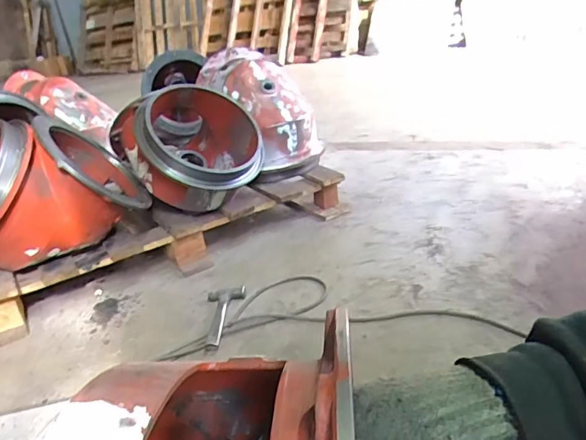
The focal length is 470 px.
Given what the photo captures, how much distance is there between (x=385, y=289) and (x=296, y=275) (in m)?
0.22

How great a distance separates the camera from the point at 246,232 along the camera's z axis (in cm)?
136.9

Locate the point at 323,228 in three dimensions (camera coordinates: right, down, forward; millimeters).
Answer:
(83, 23, 1299)

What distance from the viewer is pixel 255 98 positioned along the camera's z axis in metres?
1.35

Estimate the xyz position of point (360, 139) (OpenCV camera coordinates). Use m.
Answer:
(0.239, -0.282, 1.675)

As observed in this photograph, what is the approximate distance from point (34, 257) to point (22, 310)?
12.9 cm

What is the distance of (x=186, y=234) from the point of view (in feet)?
3.92

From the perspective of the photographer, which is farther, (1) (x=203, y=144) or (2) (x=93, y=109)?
(2) (x=93, y=109)

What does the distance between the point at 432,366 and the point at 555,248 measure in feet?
1.45

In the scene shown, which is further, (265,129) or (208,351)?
(265,129)

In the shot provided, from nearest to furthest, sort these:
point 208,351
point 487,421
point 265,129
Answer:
point 487,421 → point 208,351 → point 265,129

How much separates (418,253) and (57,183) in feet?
2.77

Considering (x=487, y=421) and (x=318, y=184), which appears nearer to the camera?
(x=487, y=421)

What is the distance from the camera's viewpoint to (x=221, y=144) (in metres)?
1.37

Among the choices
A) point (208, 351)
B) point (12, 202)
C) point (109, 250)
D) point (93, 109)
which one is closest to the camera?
point (208, 351)

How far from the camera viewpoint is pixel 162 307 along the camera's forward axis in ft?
3.50

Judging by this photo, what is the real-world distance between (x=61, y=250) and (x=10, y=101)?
617 millimetres

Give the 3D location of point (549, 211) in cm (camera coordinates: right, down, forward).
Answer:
(62.3, -2.1, 116.8)

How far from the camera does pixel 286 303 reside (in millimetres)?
1035

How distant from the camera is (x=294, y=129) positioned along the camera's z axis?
129.1 cm

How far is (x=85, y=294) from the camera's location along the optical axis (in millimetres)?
1189

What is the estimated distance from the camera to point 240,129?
131.6 cm

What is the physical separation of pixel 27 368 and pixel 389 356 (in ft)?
2.40
